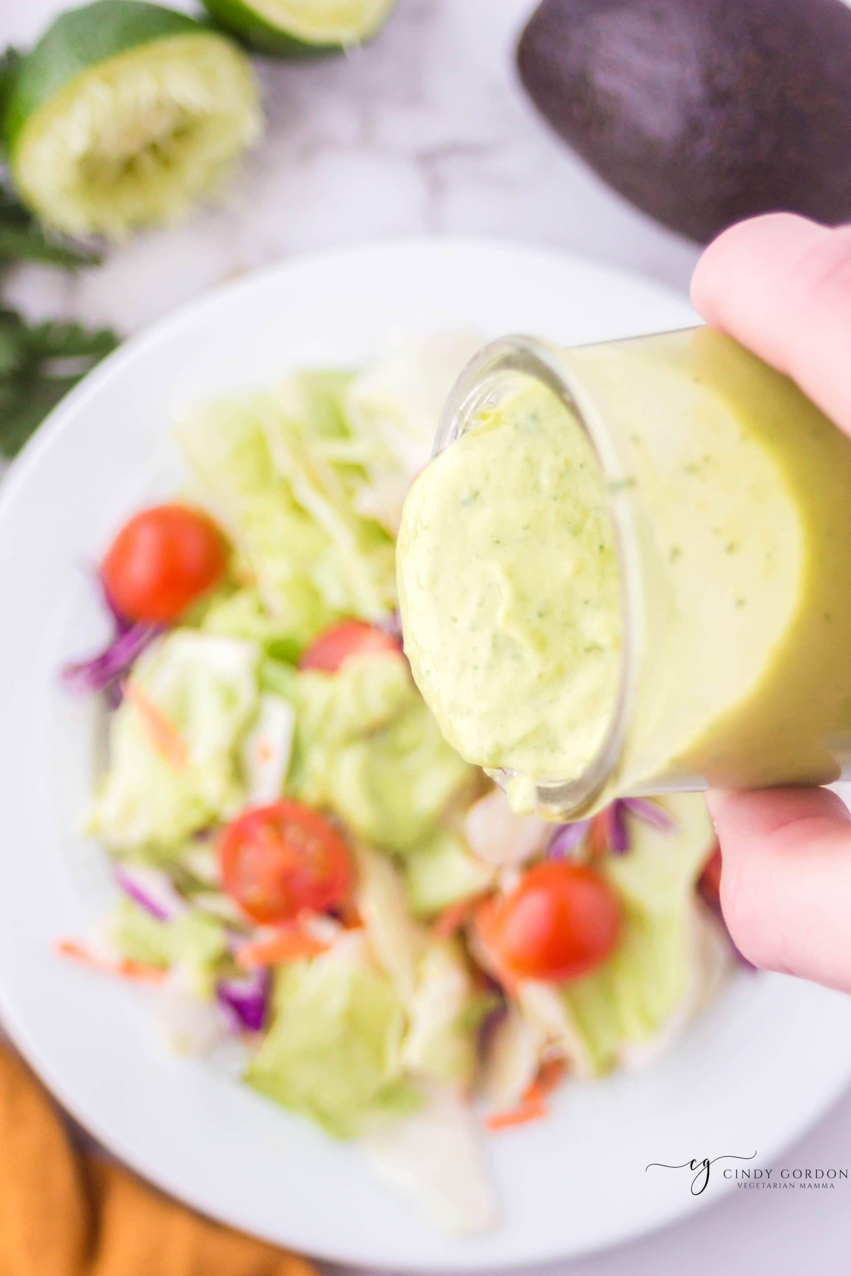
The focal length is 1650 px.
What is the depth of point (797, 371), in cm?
22.6
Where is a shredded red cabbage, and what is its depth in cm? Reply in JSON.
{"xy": [112, 655], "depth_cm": 34.9}
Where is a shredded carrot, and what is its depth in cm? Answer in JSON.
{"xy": [111, 966], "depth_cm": 33.8}
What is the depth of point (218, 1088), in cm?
33.6
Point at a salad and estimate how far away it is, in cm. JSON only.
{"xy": [360, 812], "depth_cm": 34.1}
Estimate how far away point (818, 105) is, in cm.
31.4
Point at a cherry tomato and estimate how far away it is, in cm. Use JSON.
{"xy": [552, 923], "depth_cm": 33.2}
